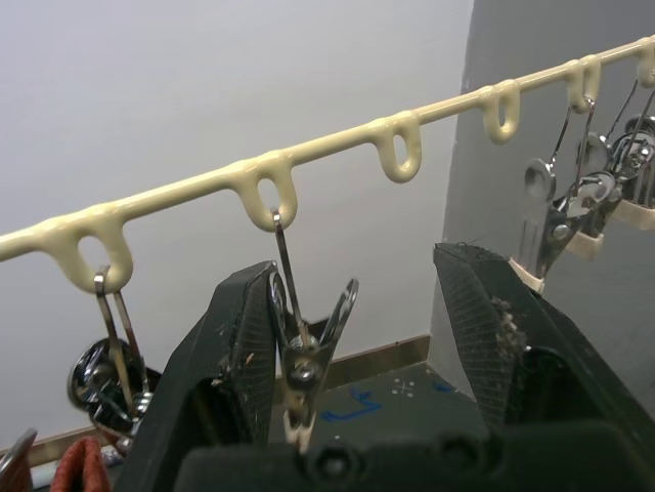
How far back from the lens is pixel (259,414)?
0.075 m.
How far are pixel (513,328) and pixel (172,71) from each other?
0.597 m.
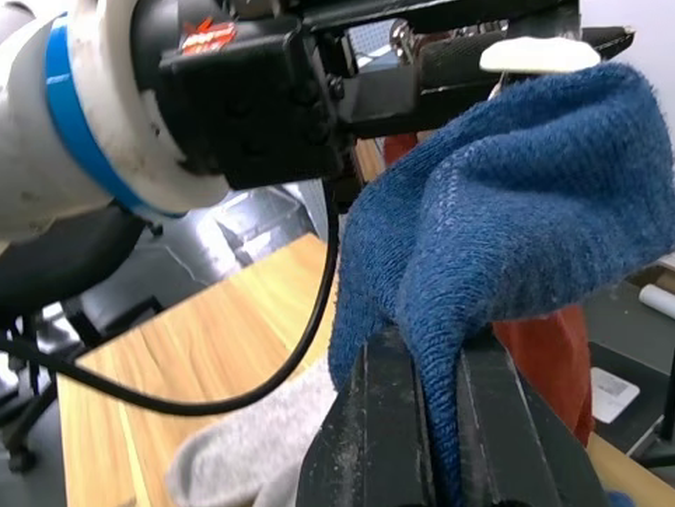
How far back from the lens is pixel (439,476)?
0.068 m.
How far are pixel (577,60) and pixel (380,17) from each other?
0.041 m.
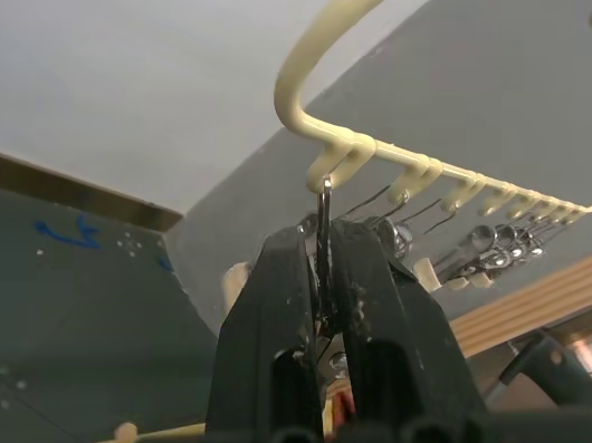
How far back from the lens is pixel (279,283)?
0.076 m.
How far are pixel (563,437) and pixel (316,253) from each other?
0.058 m.
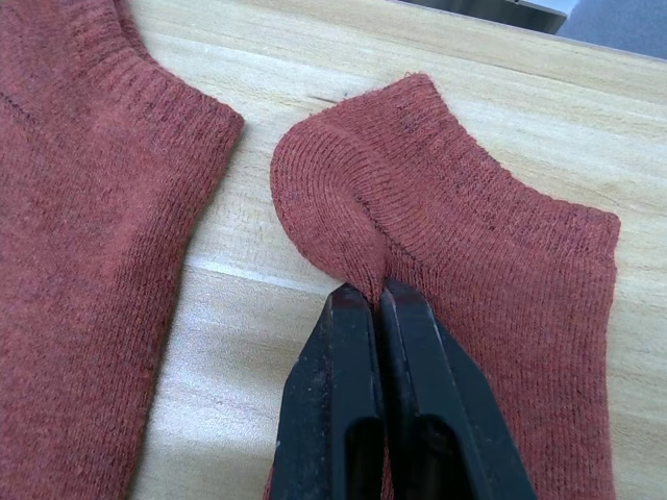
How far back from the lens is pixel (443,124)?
0.113 m.
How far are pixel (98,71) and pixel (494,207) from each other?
0.117 m.
